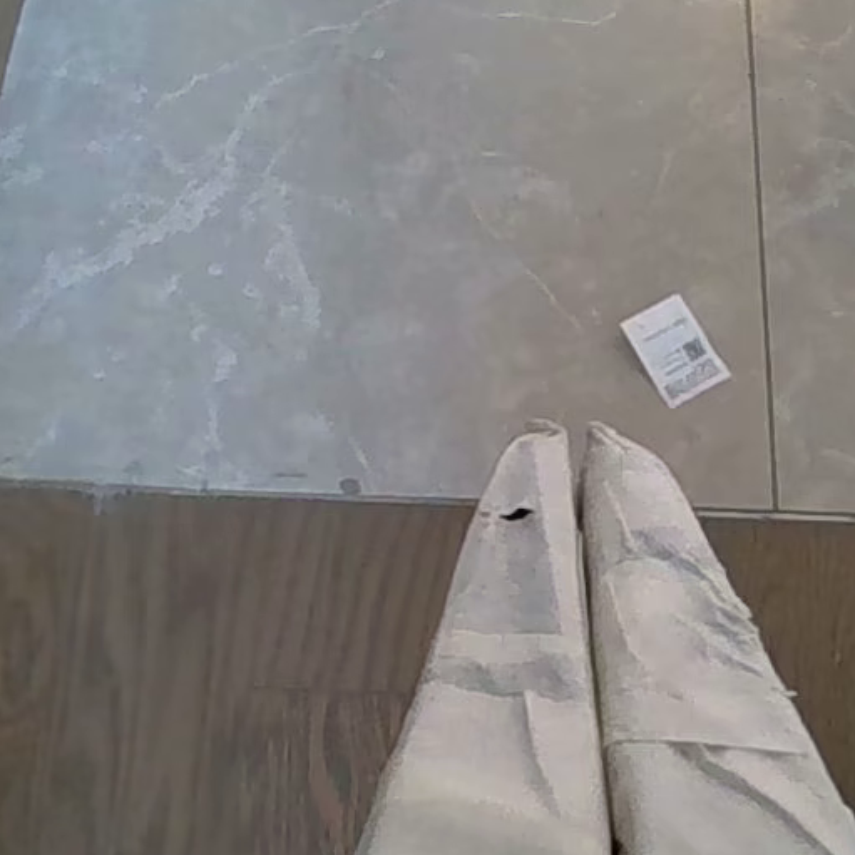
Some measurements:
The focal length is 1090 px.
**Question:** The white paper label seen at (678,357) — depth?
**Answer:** 77.9 centimeters

